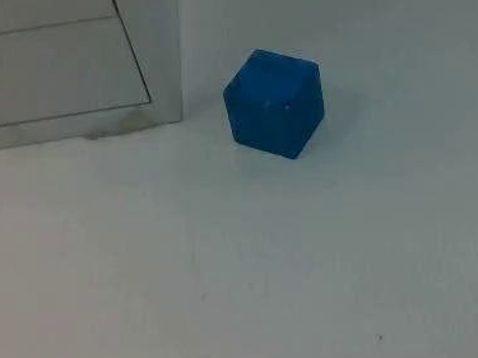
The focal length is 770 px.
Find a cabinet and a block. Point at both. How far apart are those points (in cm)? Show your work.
Cabinet: at (37, 14), depth ≈ 48.1 cm
Block: at (273, 101), depth ≈ 50.3 cm
Difference across the image ≈ 15.1 cm
Depth difference = 50.3 - 48.1 = 2.2 cm
Distance = sqrt(difference across the image^2 + depth difference^2) = sqrt(15.1^2 + 2.2^2) = 15.3 cm
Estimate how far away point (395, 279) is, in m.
0.465
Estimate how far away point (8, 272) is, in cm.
49.1
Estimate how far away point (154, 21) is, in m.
0.525
